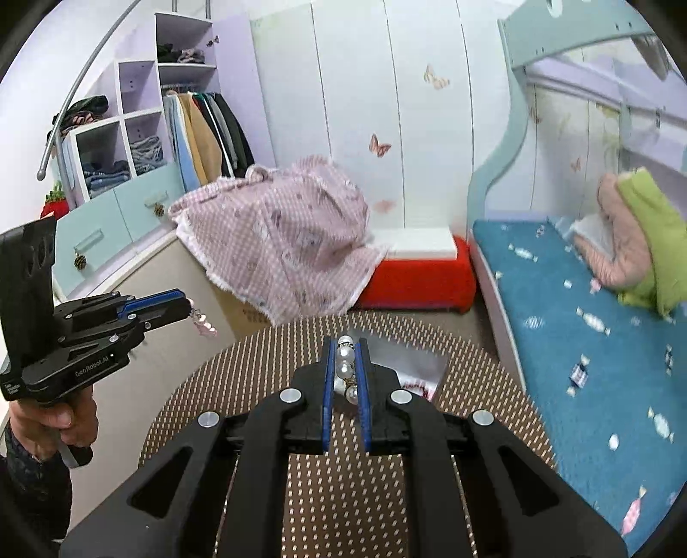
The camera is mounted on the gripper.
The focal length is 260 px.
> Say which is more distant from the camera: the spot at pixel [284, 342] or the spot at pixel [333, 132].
Comparing how far the spot at pixel [284, 342] and the spot at pixel [333, 132] are from the camera, the farther is the spot at pixel [333, 132].
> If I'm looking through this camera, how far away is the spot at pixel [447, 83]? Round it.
The depth of the spot at pixel [447, 83] is 1.01 m.
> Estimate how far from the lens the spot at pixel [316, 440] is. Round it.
The range from the camera to the spot at pixel [316, 440] is 0.06 m.
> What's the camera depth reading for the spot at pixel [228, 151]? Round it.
In camera coordinates, the spot at pixel [228, 151] has a depth of 1.18 m.
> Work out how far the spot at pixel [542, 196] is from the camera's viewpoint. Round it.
The estimated depth of the spot at pixel [542, 196] from the camera is 1.18 m.
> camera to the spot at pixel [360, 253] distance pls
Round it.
In this image, the depth of the spot at pixel [360, 253] is roughly 1.33 m.
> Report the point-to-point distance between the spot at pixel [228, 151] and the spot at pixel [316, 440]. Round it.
In the real scene, the spot at pixel [228, 151] and the spot at pixel [316, 440] are separated by 1.46 m, point to point.
